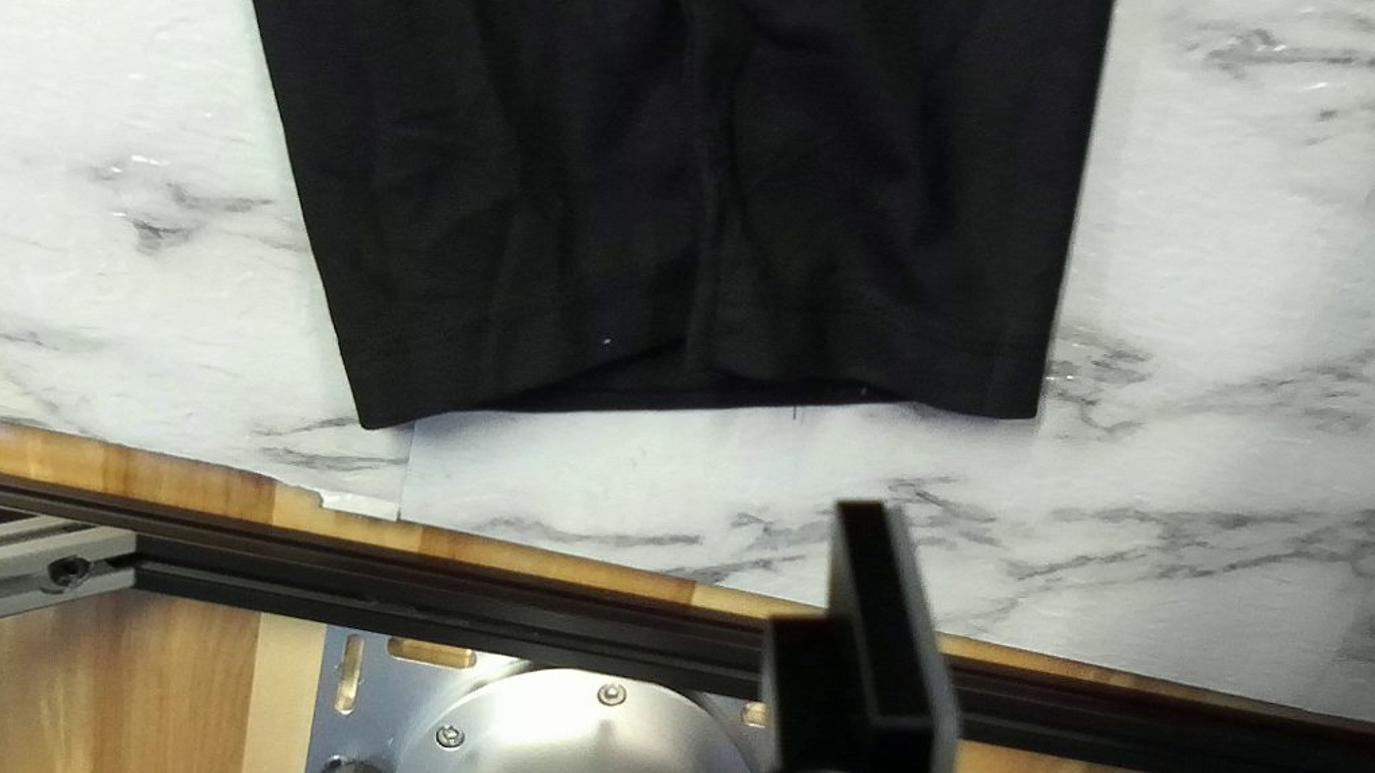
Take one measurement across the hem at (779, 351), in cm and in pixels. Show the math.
True size ≈ 19.4 cm
Edges: (360, 358), (1045, 348)
Size in the image = √((1045 - 360)² + (358 - 348)²) = 685 px
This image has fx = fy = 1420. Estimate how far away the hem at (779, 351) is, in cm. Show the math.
Depth = focal length · true size / size in the image = 1420 · 19.4 / 685 = 40.2 cm
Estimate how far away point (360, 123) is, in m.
0.373
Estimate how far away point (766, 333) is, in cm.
40.4
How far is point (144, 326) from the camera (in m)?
0.403
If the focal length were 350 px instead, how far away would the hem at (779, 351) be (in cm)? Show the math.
Depth = focal length · true size / size in the image = 350 · 19.4 / 685 = 9.9 cm
